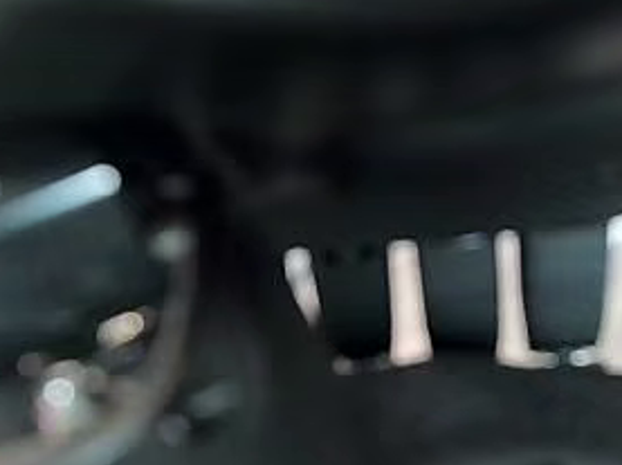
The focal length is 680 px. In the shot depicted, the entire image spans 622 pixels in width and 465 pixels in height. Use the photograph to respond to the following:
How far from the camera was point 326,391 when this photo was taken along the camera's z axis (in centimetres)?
7.1

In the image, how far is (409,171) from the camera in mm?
70

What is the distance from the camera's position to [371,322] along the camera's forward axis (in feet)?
0.40

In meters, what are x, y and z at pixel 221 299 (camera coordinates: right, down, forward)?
(-0.008, 0.006, 0.064)

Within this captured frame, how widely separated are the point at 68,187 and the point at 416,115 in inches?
1.16

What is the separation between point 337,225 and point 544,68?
29 millimetres

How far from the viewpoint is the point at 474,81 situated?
2.40 inches

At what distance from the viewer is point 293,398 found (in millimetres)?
66

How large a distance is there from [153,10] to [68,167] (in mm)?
14

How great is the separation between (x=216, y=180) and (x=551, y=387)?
60 mm

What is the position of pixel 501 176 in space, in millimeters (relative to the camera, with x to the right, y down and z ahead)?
(21, -6, 72)

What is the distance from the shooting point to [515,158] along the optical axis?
69 mm

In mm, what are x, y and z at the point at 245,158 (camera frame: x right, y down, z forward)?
(-6, -7, 67)

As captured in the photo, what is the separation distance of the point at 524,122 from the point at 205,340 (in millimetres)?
36

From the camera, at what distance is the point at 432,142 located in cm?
6.6

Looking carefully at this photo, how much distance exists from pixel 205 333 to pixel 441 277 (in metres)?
0.06

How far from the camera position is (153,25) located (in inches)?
2.16

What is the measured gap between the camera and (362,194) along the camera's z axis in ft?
0.24

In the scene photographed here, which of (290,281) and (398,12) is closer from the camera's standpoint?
(398,12)
